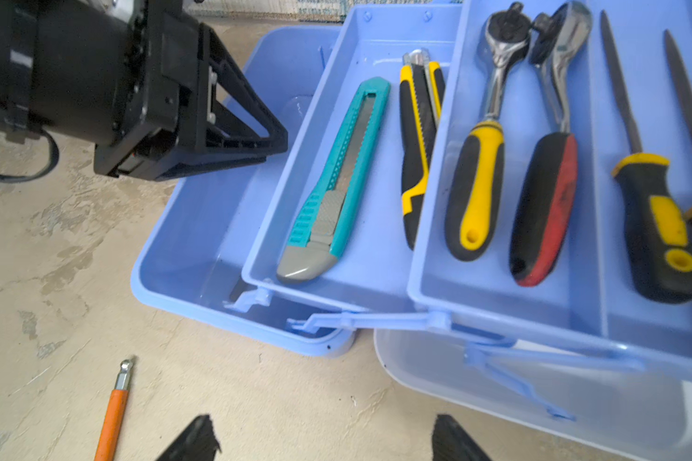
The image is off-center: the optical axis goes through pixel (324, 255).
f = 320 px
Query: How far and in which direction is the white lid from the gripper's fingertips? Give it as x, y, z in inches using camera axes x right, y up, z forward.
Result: (7.4, -1.7, 3.7)
